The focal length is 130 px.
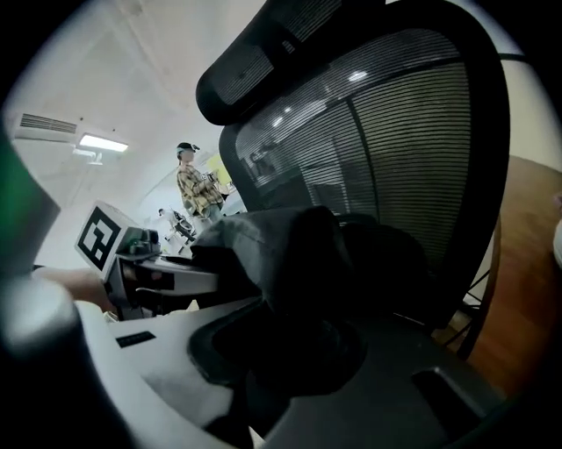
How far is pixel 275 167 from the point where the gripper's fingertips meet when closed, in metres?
0.25

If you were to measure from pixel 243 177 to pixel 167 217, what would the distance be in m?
4.32

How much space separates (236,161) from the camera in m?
0.31

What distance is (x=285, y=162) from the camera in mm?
252

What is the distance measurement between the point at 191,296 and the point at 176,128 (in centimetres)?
404.5

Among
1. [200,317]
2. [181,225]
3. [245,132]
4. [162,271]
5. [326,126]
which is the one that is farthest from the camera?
[181,225]

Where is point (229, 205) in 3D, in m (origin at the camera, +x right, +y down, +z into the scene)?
(-0.404, -0.166, 0.984)

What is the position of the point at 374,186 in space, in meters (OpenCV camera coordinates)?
(0.139, -0.061, 0.170)

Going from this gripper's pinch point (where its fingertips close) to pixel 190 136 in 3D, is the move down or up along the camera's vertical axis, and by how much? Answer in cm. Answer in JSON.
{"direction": "up", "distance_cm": 236.8}

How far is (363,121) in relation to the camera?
0.14 meters

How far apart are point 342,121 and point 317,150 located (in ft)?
0.20

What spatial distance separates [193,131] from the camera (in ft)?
8.32

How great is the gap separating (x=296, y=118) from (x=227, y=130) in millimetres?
183

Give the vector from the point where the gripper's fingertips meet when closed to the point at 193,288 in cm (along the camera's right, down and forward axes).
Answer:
(-9.0, 1.6, 1.6)

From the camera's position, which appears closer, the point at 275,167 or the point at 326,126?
the point at 326,126

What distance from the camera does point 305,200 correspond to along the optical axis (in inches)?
10.61

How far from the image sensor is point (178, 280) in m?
0.11

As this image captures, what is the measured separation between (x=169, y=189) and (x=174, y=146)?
3.940 ft

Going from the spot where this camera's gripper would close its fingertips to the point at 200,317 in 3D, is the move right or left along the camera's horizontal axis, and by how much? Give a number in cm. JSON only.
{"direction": "left", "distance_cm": 3.9}

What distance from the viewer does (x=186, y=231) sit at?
3.56 m

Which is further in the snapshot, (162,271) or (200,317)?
(162,271)

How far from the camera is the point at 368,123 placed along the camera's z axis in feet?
0.44

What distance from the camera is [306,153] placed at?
8.59 inches

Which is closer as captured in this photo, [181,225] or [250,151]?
[250,151]

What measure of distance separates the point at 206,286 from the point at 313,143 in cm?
26.1

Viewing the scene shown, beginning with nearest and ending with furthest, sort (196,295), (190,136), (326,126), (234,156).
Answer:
(196,295) → (326,126) → (234,156) → (190,136)

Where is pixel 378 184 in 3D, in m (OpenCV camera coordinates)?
(0.142, -0.063, 0.166)
